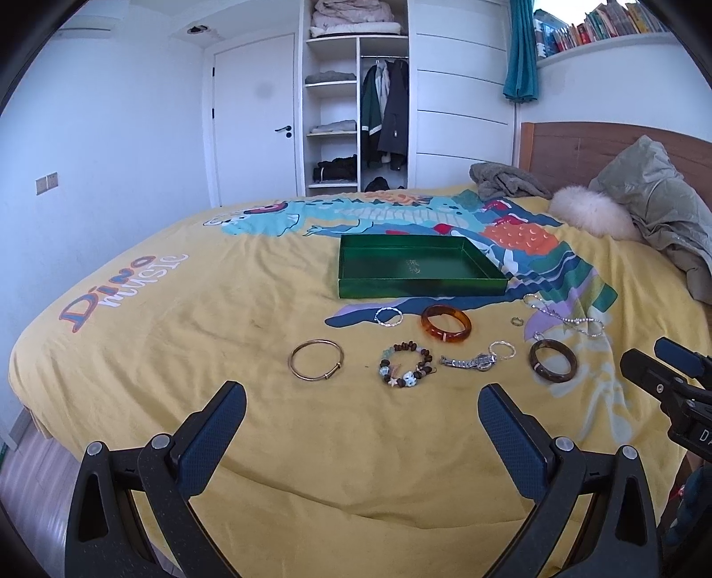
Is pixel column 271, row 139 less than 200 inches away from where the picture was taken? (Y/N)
Y.
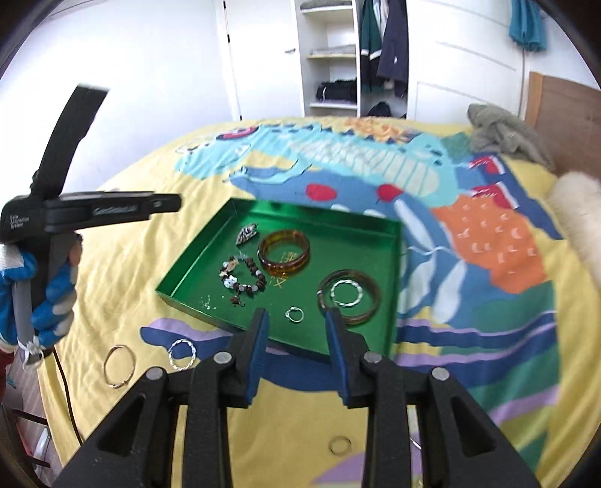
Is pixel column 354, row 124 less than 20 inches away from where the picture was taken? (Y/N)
N.
